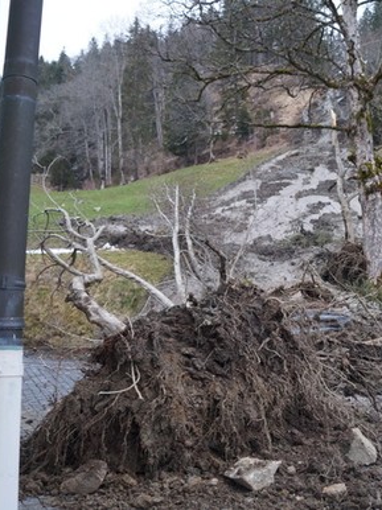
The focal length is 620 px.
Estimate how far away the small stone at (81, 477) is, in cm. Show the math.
Opposite edges: (64, 494), (104, 461)
True span ~ 36.5 cm
Span in pixels = sqrt((104 - 64)**2 + (494 - 461)**2) = 52 px
Depth = focal length * true span / span in pixels = 620 * 36.5 / 52 = 435.2 cm
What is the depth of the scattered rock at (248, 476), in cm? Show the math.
Opposite edges: (223, 472), (275, 478)
True span ~ 36.3 cm
Span in pixels = sqrt((275 - 223)**2 + (478 - 472)**2) = 52 px
Depth = focal length * true span / span in pixels = 620 * 36.3 / 52 = 432.8 cm
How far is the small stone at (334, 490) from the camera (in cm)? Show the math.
Opposite edges: (321, 491), (347, 489)
True span ~ 17.8 cm
Span in pixels = sqrt((347 - 321)**2 + (491 - 489)**2) = 26 px
Depth = focal length * true span / span in pixels = 620 * 17.8 / 26 = 424.5 cm
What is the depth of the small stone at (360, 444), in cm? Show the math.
Opposite edges: (357, 428), (357, 465)
True span ~ 28.6 cm
Span in pixels = 465 - 428 = 37 px
Depth = focal length * true span / span in pixels = 620 * 28.6 / 37 = 479.2 cm
